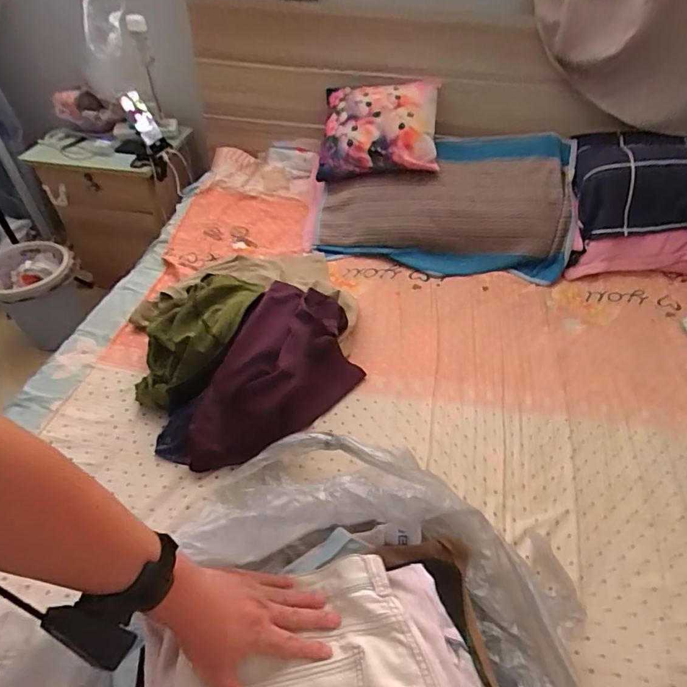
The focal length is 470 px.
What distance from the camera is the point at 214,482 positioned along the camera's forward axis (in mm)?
737

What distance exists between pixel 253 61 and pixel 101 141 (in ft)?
1.781

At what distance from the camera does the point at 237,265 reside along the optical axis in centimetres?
116.6

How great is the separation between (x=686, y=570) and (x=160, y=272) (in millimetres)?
1182

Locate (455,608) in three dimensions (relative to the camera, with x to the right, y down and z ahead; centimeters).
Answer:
(14.0, 33.2, 55.7)

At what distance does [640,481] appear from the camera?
72.2 cm

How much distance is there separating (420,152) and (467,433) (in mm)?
861

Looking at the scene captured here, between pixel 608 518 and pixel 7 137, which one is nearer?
pixel 608 518

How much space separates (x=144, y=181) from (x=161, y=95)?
12.44 inches

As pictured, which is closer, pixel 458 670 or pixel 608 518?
pixel 458 670

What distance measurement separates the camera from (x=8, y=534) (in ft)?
1.061

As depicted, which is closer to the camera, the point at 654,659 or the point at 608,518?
the point at 654,659

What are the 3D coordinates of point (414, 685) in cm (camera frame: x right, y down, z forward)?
(7.2, 34.4, 44.6)

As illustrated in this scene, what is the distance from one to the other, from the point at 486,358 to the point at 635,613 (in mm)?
511

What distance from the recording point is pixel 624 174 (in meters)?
1.124

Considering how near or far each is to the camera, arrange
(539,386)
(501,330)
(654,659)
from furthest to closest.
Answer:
(501,330), (539,386), (654,659)

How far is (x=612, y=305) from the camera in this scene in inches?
41.53

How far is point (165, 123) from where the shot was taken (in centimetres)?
159.3

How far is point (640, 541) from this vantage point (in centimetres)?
65.7

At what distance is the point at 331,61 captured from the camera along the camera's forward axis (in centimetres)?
168.6

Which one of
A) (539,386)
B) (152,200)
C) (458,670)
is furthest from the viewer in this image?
(152,200)

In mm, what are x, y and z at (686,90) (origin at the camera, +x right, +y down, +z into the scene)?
(940, -687, 1267)

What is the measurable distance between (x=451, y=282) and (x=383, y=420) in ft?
1.557
